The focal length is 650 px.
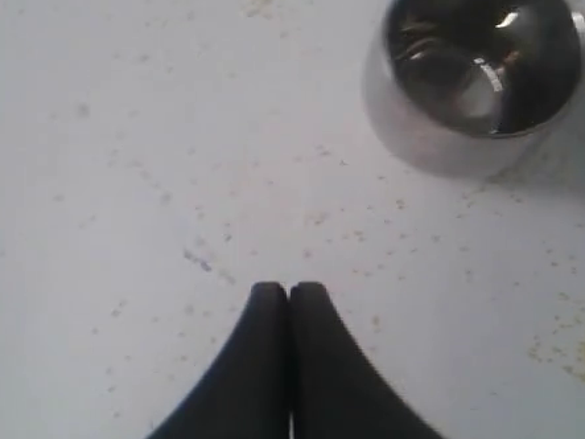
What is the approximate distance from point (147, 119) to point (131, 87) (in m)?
0.017

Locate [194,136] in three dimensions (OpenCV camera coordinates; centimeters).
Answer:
(-4.4, -3.7, 29.0)

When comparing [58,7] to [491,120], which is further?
[58,7]

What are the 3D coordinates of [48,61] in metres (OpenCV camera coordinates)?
(-0.114, -0.074, 0.297)

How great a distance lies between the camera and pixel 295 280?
0.280 m

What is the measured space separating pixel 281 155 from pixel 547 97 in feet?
0.367

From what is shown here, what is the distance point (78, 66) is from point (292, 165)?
11.1cm

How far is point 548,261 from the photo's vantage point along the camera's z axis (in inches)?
10.96

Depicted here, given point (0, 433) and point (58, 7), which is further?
point (58, 7)

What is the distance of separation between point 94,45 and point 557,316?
236 mm

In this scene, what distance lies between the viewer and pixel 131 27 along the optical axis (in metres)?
0.299

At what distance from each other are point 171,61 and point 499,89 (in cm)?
14.7

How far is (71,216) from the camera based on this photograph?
28.6 centimetres

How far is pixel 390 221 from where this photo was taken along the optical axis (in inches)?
11.12

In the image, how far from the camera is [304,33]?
296mm

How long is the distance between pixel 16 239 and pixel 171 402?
9.7 cm

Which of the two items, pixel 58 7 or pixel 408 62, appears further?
pixel 58 7

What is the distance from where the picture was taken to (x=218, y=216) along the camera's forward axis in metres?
0.285

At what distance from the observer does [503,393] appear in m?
0.272

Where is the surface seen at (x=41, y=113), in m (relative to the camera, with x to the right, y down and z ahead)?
(-0.115, -0.049, 0.294)

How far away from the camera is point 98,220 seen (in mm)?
286
